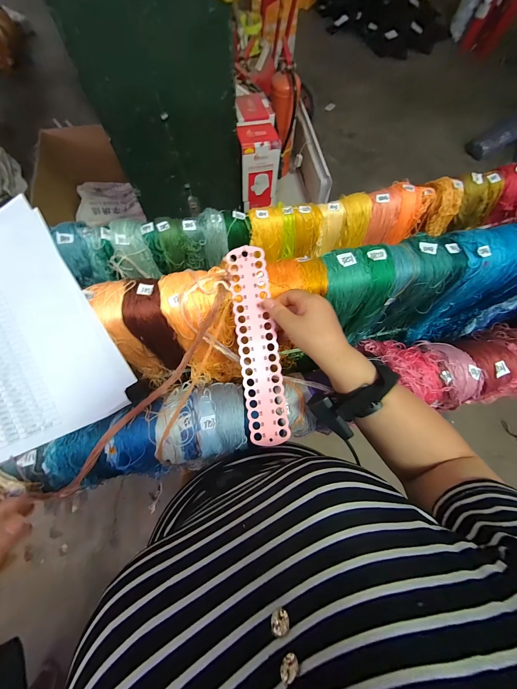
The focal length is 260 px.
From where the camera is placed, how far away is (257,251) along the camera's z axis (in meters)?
0.39

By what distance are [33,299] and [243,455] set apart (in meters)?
0.37

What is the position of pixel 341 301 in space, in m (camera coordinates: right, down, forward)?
(0.138, -0.072, 0.424)

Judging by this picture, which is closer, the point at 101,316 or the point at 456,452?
the point at 456,452

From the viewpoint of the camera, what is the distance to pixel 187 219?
52.6 centimetres

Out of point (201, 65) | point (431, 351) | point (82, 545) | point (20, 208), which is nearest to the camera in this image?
point (20, 208)

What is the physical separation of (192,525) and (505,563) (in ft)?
0.82

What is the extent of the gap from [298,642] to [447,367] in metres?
0.41

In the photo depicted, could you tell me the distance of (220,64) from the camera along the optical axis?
0.69 m

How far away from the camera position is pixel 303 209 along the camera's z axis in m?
0.55

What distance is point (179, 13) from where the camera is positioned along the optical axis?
1.947ft

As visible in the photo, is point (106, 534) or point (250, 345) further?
point (106, 534)

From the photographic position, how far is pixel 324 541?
0.693 feet

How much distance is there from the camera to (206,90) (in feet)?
2.40

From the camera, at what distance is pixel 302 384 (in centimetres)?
41.2

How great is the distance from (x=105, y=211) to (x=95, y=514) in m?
1.63

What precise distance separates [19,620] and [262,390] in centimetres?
180.2

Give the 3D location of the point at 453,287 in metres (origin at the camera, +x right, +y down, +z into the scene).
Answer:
(0.358, -0.105, 0.469)

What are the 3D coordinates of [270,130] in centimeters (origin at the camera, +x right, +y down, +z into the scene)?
(4.7, -80.5, 96.2)

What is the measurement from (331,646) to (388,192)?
70.1 centimetres

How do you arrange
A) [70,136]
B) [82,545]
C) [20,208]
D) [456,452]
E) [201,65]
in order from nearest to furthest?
[456,452]
[20,208]
[201,65]
[82,545]
[70,136]

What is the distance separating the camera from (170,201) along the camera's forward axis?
99.2 centimetres

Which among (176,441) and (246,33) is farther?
(246,33)
